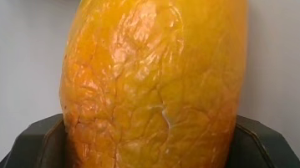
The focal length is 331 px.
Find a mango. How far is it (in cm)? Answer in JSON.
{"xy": [164, 18], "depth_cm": 6.8}
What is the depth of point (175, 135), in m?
0.069
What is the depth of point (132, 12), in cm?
7.1
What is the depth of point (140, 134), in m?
0.069
